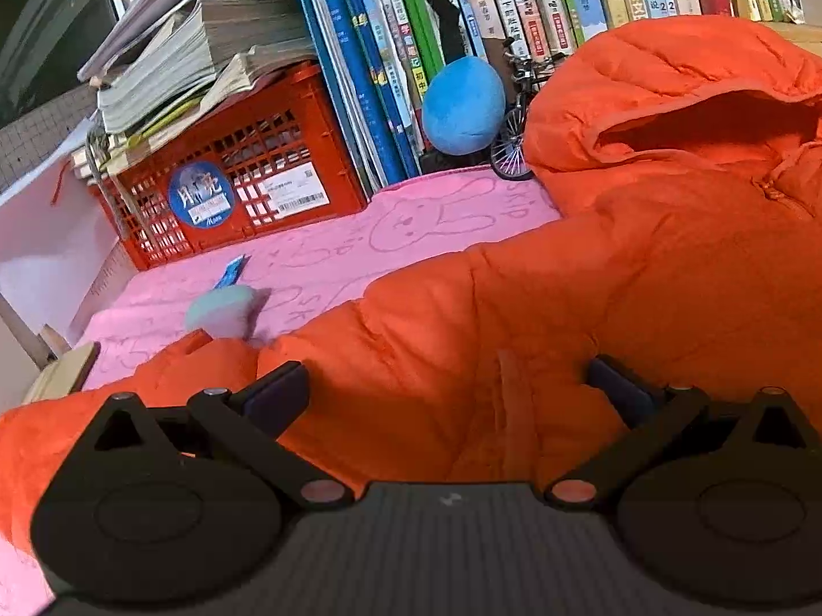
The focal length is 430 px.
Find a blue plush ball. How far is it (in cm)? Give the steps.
Pixel: (466, 97)
Opposite edges: (427, 89), (501, 124)
Size in pixels = √((501 − 427)² + (124 − 89)²) = 82 px
Actual size ≈ 6.1 cm
Depth = focal length × actual size ÷ size in pixels = 430 × 6.1 ÷ 82 = 32.0 cm
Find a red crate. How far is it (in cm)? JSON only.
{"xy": [281, 129], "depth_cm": 33.7}
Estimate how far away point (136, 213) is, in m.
0.40
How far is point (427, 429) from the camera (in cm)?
12.8
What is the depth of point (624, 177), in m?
0.21
